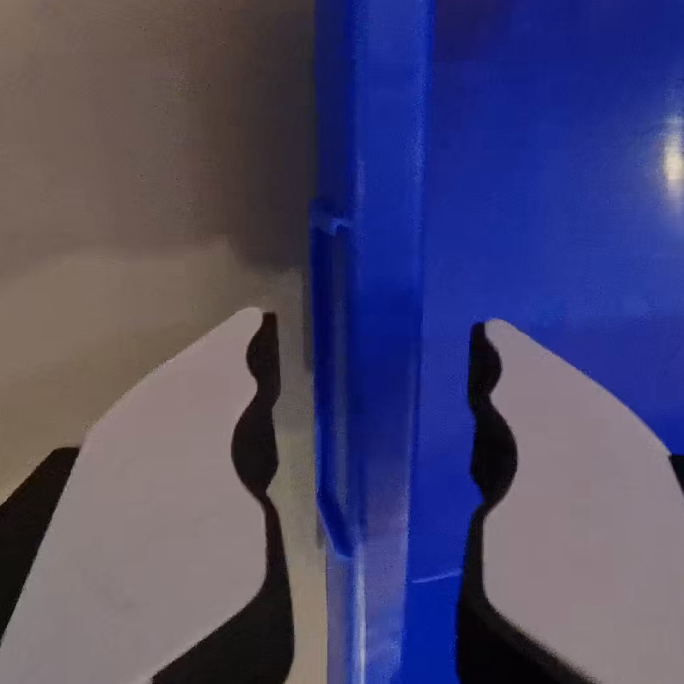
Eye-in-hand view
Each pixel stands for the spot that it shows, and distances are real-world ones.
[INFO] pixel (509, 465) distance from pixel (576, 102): 12.7 centimeters
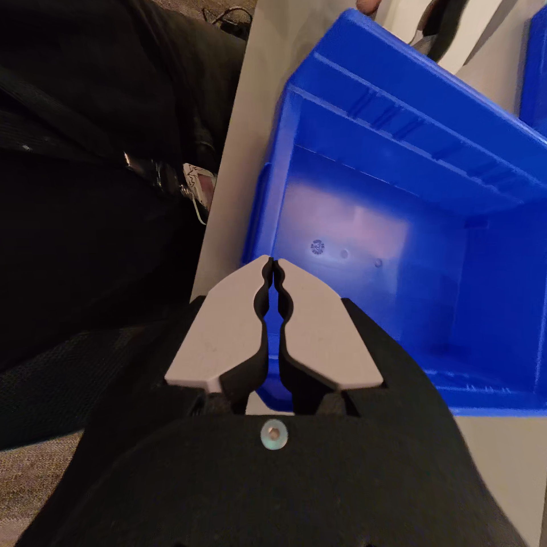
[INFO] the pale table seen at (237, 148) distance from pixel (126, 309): 18.0 centimeters
